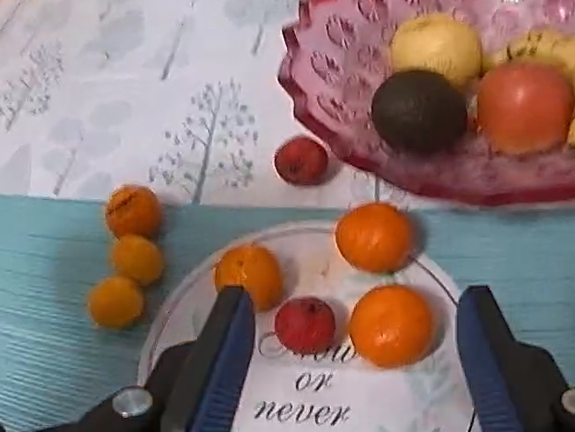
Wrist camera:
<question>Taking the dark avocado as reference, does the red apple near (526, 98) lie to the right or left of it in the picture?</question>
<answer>Right.</answer>
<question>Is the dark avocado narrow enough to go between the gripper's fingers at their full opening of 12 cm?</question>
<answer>Yes.</answer>
